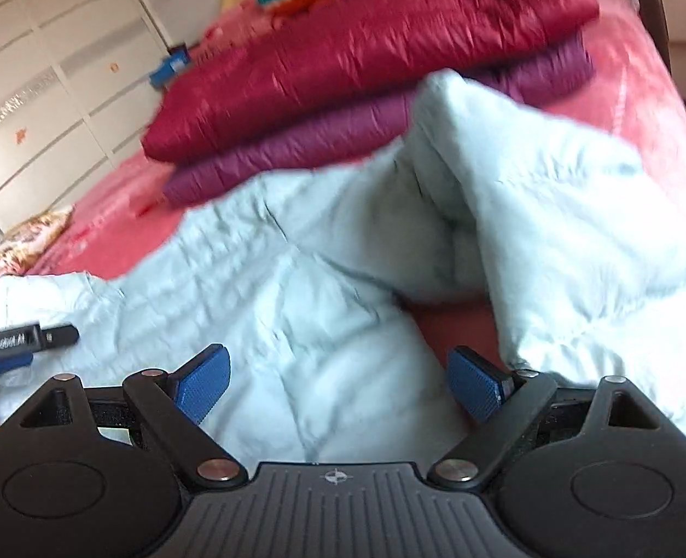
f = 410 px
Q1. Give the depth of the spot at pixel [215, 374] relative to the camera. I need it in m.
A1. about 0.117 meters

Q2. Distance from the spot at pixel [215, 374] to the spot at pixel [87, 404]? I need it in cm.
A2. about 4.9 centimeters

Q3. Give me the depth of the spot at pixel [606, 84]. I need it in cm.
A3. about 25.4 centimeters

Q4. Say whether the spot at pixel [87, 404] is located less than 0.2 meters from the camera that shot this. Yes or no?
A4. yes

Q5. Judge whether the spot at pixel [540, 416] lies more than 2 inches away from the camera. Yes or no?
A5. yes

